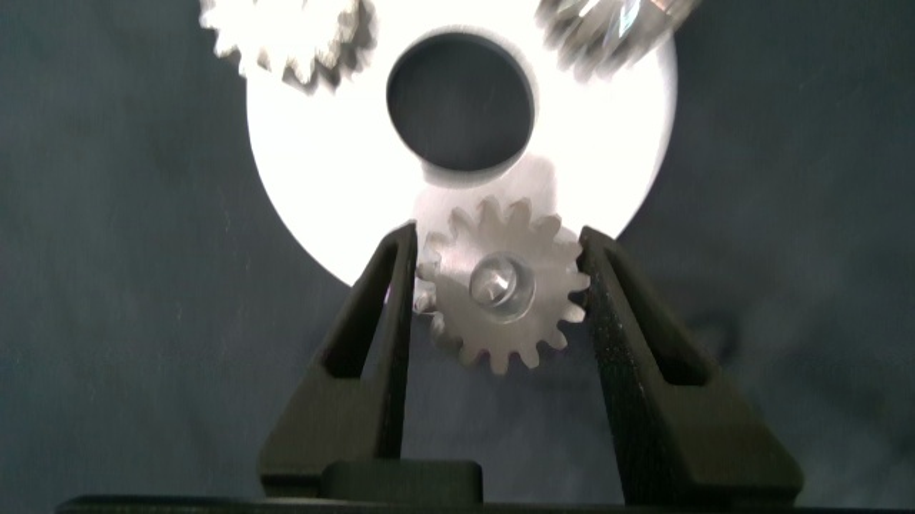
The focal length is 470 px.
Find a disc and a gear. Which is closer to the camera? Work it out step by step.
Disc: at (350, 184), depth: about 15.2 cm
Gear: at (503, 273), depth: about 11.5 cm
Compare the depths: 11.5 < 15.2
Answer: gear
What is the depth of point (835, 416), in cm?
18.3
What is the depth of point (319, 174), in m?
0.151
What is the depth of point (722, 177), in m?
0.166
